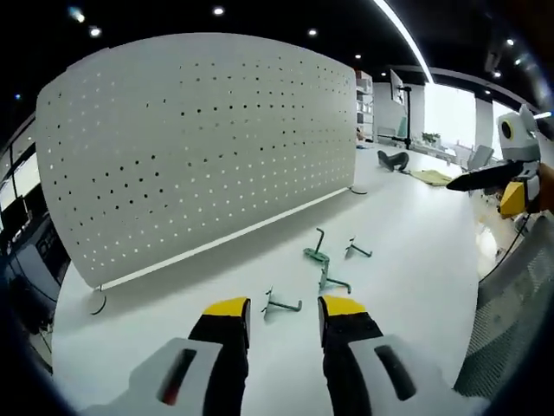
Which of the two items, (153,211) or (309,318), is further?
(153,211)

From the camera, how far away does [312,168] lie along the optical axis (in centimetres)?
40.3

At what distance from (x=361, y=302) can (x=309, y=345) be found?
8.6 centimetres

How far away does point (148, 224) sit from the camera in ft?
0.742

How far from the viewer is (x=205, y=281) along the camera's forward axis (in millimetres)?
241

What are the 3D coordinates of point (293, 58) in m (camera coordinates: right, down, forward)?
(0.023, -0.300, 0.263)

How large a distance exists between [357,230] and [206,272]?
0.284m

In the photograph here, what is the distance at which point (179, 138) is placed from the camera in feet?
0.709

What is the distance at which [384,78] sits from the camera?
3754 millimetres

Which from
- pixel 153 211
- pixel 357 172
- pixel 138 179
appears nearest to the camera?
pixel 138 179

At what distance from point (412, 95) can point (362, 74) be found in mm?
1757

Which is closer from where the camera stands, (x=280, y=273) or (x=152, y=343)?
(x=152, y=343)

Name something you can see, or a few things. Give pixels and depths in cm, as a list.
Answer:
- white table (415, 251): 26.1 cm
- white perforated mounting plate (199, 148): 24.1 cm

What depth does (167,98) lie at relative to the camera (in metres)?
0.180

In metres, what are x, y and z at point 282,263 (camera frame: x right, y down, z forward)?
(0.002, 0.077, 0.274)

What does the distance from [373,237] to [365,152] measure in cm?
106.4

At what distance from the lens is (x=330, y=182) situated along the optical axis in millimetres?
463

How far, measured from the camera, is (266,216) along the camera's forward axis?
1.209ft
